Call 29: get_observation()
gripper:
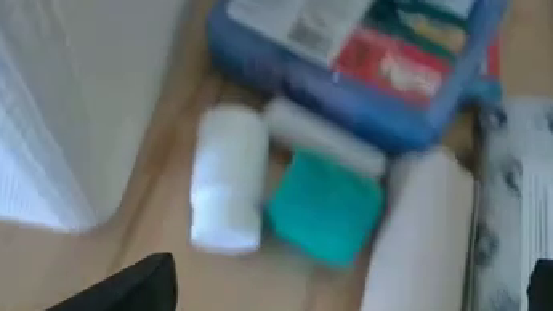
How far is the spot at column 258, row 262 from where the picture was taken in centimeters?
30.4 cm
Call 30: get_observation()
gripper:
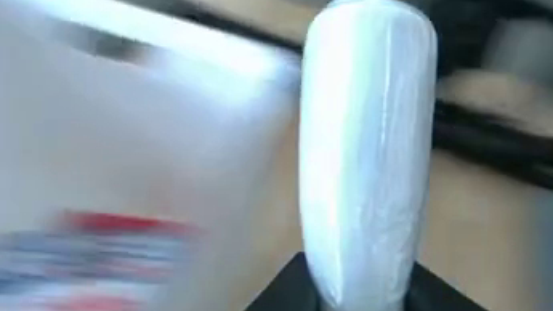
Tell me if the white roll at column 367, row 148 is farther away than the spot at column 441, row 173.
no
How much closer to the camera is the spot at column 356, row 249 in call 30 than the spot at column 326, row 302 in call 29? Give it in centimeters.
21.8 cm
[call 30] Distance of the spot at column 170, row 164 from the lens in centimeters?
47.8 cm
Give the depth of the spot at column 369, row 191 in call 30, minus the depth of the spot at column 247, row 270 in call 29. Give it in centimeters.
-21.9 cm
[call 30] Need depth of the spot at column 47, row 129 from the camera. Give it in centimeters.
49.4 cm
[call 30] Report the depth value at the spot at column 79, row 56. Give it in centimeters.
43.8 cm
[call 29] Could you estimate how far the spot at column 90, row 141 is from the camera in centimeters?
24.1 cm
